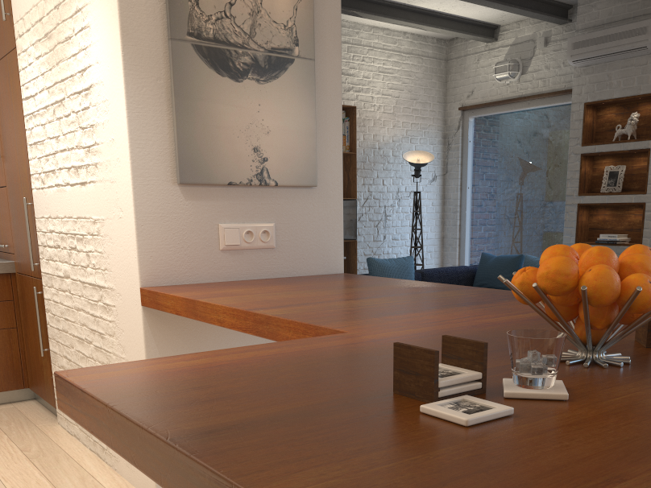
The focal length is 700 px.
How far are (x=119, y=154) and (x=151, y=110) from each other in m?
0.21

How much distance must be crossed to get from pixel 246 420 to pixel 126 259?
2.07m

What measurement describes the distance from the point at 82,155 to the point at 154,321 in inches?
34.4

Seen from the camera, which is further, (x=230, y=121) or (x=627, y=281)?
(x=230, y=121)

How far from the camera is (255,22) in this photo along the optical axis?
306 centimetres

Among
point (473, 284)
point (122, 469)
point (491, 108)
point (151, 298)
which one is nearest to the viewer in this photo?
point (151, 298)

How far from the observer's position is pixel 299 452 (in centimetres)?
82

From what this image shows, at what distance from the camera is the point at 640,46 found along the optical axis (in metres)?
5.98

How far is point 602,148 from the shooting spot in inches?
254

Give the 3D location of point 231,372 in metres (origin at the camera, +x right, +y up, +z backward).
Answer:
(-0.17, -0.23, -1.26)

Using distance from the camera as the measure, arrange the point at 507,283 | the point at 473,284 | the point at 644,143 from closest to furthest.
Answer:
1. the point at 507,283
2. the point at 644,143
3. the point at 473,284

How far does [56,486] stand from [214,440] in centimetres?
260

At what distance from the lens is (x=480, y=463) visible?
77 centimetres

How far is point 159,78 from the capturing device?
2858 millimetres

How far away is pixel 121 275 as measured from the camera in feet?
9.75

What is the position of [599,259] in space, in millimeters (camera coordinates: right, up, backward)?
(477, -26, -1222)

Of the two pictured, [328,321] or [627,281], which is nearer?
[627,281]

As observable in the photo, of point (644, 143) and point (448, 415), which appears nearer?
point (448, 415)

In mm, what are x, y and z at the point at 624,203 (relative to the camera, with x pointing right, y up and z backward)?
(2624, 354, -6256)

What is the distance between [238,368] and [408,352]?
0.38 metres

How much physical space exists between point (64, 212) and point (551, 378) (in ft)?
9.85

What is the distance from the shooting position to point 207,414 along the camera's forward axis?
992 mm

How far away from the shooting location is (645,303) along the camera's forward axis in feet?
3.82
